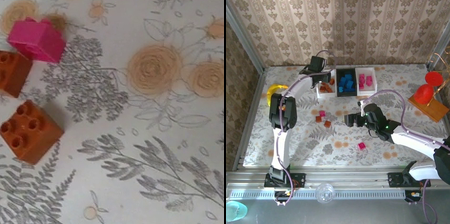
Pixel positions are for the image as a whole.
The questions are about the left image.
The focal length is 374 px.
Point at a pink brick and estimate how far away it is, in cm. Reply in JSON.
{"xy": [37, 39], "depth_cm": 27.5}
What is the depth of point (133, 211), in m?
0.226
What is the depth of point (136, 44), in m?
0.281
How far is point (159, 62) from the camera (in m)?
0.267
